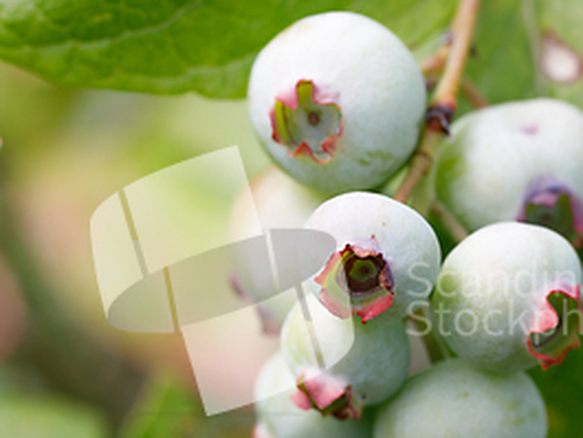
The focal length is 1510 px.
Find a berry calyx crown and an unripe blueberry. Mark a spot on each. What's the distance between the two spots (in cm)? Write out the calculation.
Berry calyx crown: at (559, 326), depth ~ 10.2 cm
Unripe blueberry: at (337, 102), depth ~ 10.2 cm
Gap in the image plane ~ 2.1 cm
Depth gap = 10.2 - 10.2 = 0.0 cm
Distance = sqrt(gap in the image plane**2 + depth gap**2) = sqrt(2.1**2 + 0.0**2) = 2.1 cm
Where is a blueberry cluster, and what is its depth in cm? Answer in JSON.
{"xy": [403, 269], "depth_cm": 9.6}
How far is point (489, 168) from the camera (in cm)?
10.7
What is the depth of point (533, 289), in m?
0.10
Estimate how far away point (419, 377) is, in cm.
10.5
